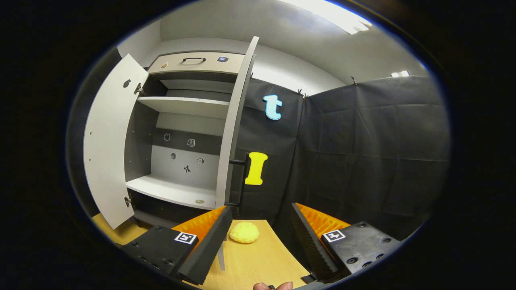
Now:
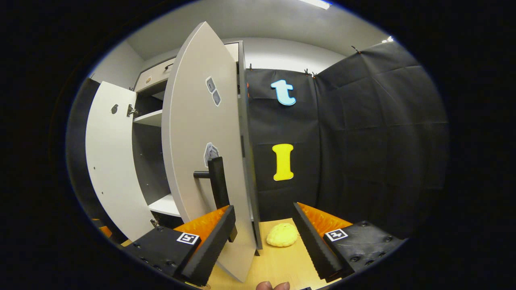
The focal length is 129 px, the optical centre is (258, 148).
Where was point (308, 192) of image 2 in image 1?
[272, 199]
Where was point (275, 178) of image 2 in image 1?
[245, 181]
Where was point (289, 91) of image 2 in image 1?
[278, 106]
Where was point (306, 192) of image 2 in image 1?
[271, 199]
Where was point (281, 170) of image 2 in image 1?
[252, 176]
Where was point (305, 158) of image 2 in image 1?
[276, 169]
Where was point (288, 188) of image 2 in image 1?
[255, 193]
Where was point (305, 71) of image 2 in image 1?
[299, 91]
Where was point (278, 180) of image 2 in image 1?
[247, 184]
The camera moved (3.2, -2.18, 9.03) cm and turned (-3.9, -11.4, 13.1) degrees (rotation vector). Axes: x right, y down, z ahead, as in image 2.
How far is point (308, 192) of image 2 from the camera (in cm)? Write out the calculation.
Same point in image 1: (272, 199)
Lens distortion: too large to triangulate
Depth ≈ 106.2 cm
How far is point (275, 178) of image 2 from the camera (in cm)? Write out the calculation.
Same point in image 1: (245, 181)
Lens distortion: too large to triangulate
Depth ≈ 103.2 cm
